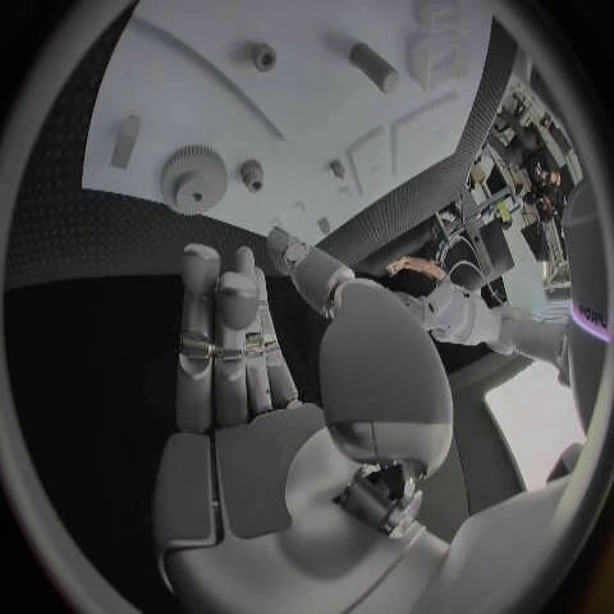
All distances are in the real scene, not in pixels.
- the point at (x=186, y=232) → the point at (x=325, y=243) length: 0.311 m
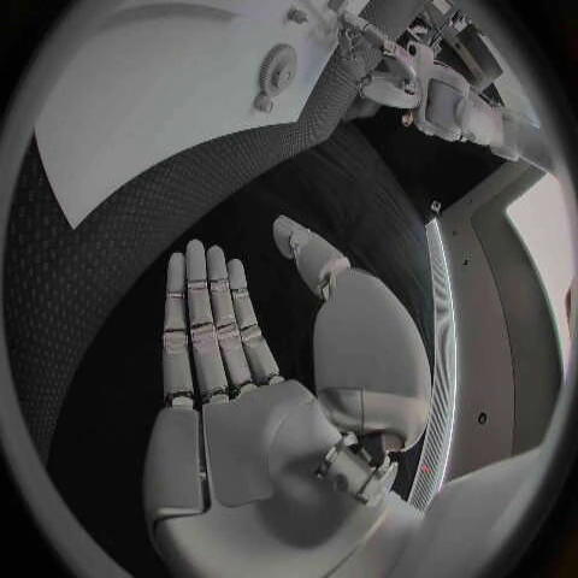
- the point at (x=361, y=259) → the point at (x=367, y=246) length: 0.163 m
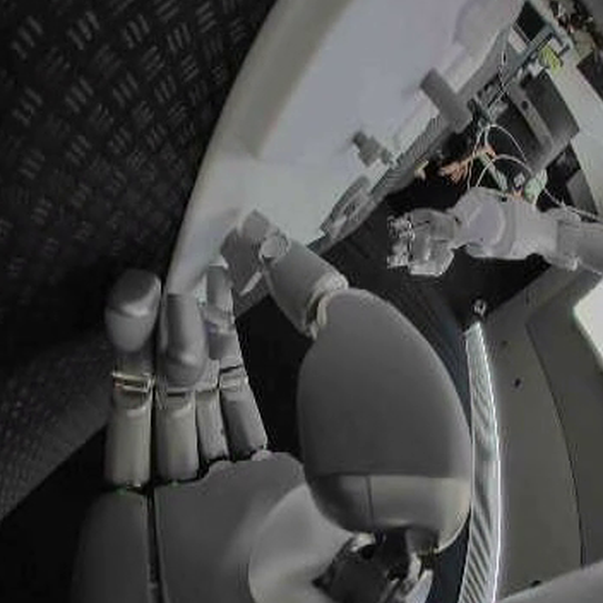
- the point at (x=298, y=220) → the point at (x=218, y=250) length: 0.101 m
